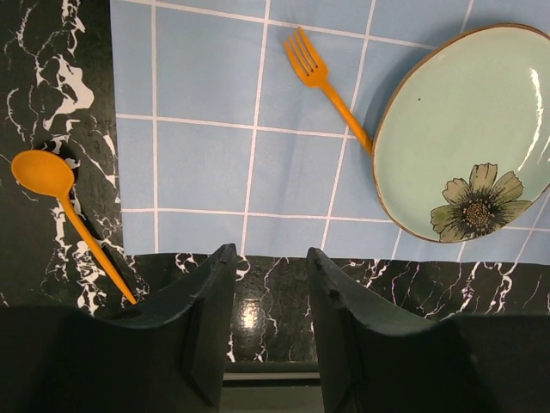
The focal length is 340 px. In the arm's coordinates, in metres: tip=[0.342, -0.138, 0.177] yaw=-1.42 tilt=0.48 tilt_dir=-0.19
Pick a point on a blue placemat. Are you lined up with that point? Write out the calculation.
Blue placemat: pixel (239, 155)
Going straight down, the gripper lands at: (242, 157)
Error right in the picture ≈ -0.003 m
Error up in the picture ≈ 0.002 m
Picture right, in the arm's axes = (cos(yaw), sin(yaw)) = (cos(-1.42), sin(-1.42)) = (0.150, -0.989)
Picture up, in the arm's axes = (-sin(yaw), cos(yaw)) = (0.989, 0.150)
Move = error right × picture right + error up × picture up = -0.003 × (0.150, -0.989) + 0.002 × (0.989, 0.150) = (0.002, 0.003) m
Target = tip + move = (0.342, -0.138) + (0.002, 0.003) = (0.344, -0.135) m
Distance to move = √(0.002² + 0.003²) = 0.004 m
Lined up (within 0.02 m)? 0.004 < 0.02, so yes
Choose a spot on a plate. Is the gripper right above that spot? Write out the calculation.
Plate: pixel (461, 155)
Going straight down, the gripper lands at: (242, 157)
Error right in the picture ≈ 0.208 m
Error up in the picture ≈ -0.001 m
Picture right, in the arm's axes = (cos(yaw), sin(yaw)) = (cos(-1.42), sin(-1.42)) = (0.150, -0.989)
Picture up, in the arm's axes = (-sin(yaw), cos(yaw)) = (0.989, 0.150)
Move = error right × picture right + error up × picture up = 0.208 × (0.150, -0.989) + (-0.001) × (0.989, 0.150) = (0.030, -0.206) m
Target = tip + move = (0.342, -0.138) + (0.030, -0.206) = (0.372, -0.344) m
Distance to move = √(0.030² + (-0.206)²) = 0.208 m
Lined up (within 0.02 m)? 0.208 ≥ 0.02, so no
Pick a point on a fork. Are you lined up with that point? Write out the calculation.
Fork: pixel (310, 68)
Going straight down, the gripper lands at: (242, 157)
Error right in the picture ≈ 0.057 m
Error up in the picture ≈ 0.074 m
Picture right, in the arm's axes = (cos(yaw), sin(yaw)) = (cos(-1.42), sin(-1.42)) = (0.150, -0.989)
Picture up, in the arm's axes = (-sin(yaw), cos(yaw)) = (0.989, 0.150)
Move = error right × picture right + error up × picture up = 0.057 × (0.150, -0.989) + 0.074 × (0.989, 0.150) = (0.082, -0.045) m
Target = tip + move = (0.342, -0.138) + (0.082, -0.045) = (0.424, -0.183) m
Distance to move = √(0.082² + (-0.045)²) = 0.094 m
Lined up (within 0.02 m)? 0.094 ≥ 0.02, so no
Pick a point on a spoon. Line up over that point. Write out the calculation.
Spoon: pixel (40, 171)
Going straight down, the gripper lands at: (242, 157)
Error right in the picture ≈ -0.163 m
Error up in the picture ≈ -0.003 m
Picture right, in the arm's axes = (cos(yaw), sin(yaw)) = (cos(-1.42), sin(-1.42)) = (0.150, -0.989)
Picture up, in the arm's axes = (-sin(yaw), cos(yaw)) = (0.989, 0.150)
Move = error right × picture right + error up × picture up = -0.163 × (0.150, -0.989) + (-0.003) × (0.989, 0.150) = (-0.027, 0.161) m
Target = tip + move = (0.342, -0.138) + (-0.027, 0.161) = (0.315, 0.023) m
Distance to move = √((-0.027)² + 0.161²) = 0.163 m
Lined up before the move (within 0.02 m)? 0.163 ≥ 0.02, so no
